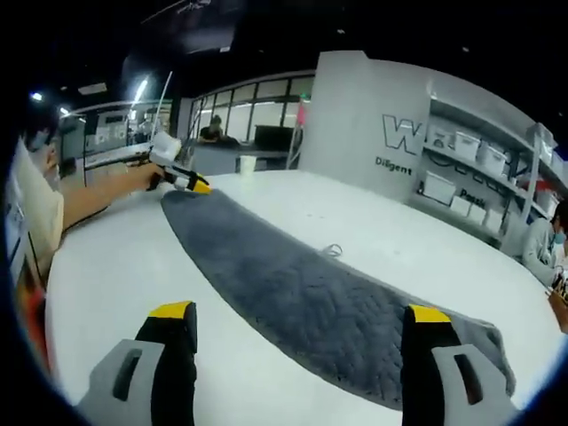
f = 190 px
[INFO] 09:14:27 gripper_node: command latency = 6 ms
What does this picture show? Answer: A wide-angle view from a gripper shows a long grey quilted cloth lying on a white table, with a person holding another gripper at its far end and shelves of bins in the background.
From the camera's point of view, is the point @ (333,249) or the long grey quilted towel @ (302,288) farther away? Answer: Of the long grey quilted towel @ (302,288) and the point @ (333,249), the one farther from the camera is the point @ (333,249).
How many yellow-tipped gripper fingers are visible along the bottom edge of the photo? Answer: There are two.
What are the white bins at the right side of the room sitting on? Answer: Wall shelves
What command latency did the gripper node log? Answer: 6 ms
